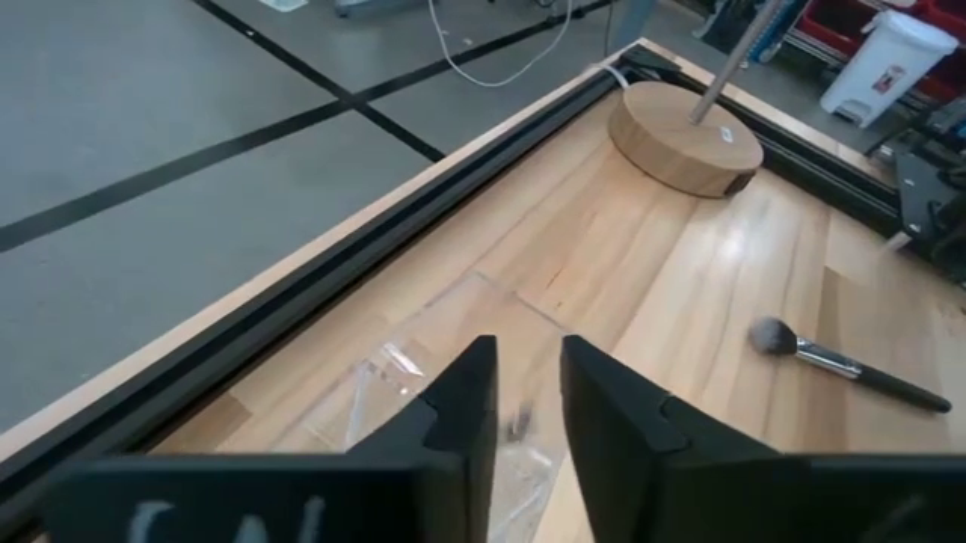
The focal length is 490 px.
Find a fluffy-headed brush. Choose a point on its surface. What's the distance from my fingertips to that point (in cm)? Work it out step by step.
Where the fingertips would meet: pixel (532, 361), depth: about 11.0 cm
Fluffy-headed brush: pixel (838, 359), depth: about 31.8 cm
Forward = object depth - fingertip depth = 31.8 - 11.0 = 20.8 cm
Right of the fingertips: about 22.1 cm
Down from the fingertips: about 3.6 cm
Total distance = sqrt(forward^2 + right^2 + down^2) = sqrt(20.8^2 + 22.1^2 + 3.6^2) = 30.6 cm
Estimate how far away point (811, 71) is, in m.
3.442
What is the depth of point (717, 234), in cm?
39.1
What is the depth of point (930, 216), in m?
0.468
